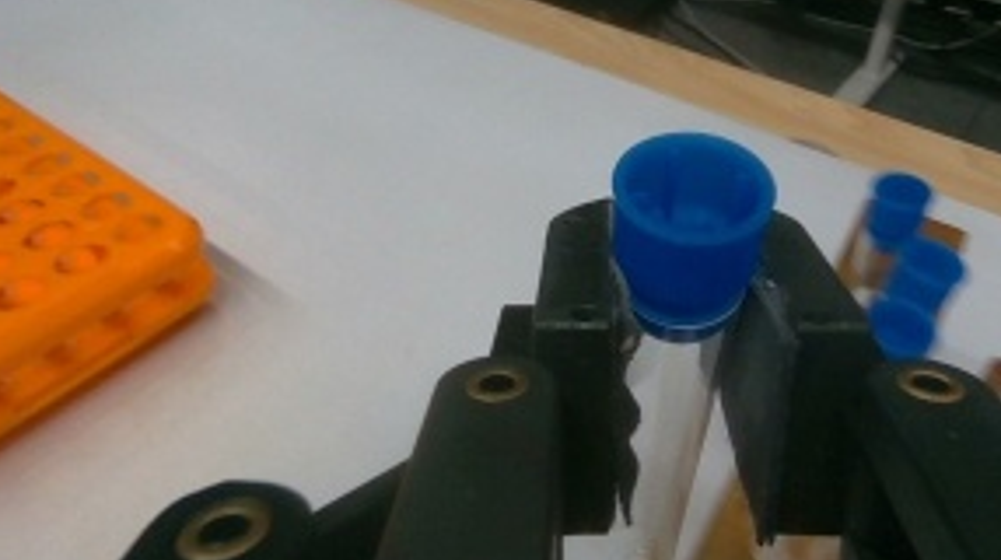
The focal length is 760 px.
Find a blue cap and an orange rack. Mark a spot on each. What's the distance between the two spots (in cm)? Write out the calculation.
Blue cap: pixel (694, 187), depth ≈ 8.6 cm
Orange rack: pixel (29, 267), depth ≈ 27.5 cm
Offset across the image ≈ 21.8 cm
Depth offset = 27.5 - 8.6 = 18.9 cm
Total distance = √(offset across the image² + depth offset²) = √(21.8² + 18.9²) = 28.9 cm
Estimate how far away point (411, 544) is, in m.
0.052
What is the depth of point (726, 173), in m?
0.084
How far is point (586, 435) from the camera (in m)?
0.079
